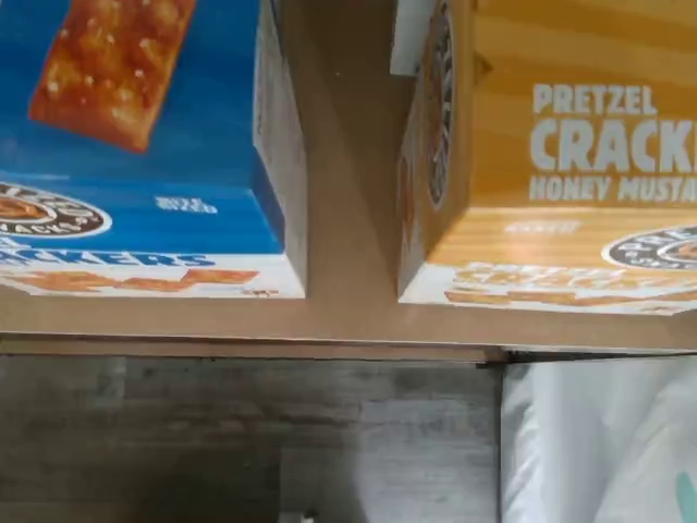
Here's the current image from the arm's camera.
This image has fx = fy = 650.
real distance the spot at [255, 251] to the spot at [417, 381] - 88 cm
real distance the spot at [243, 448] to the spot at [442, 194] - 95 cm
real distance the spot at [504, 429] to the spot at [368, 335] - 74 cm
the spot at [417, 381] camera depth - 106 cm
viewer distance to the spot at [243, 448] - 104 cm
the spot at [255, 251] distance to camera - 21 cm
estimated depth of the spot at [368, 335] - 34 cm
